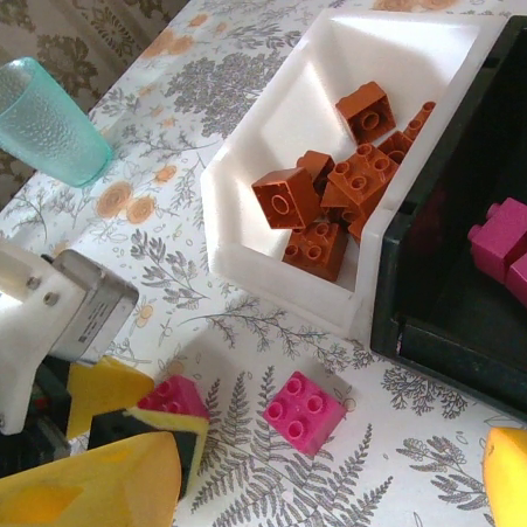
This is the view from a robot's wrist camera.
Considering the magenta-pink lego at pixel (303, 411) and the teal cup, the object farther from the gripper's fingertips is the teal cup.
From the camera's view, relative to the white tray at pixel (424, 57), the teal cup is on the left.
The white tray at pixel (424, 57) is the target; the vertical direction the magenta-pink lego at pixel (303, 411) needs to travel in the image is up.
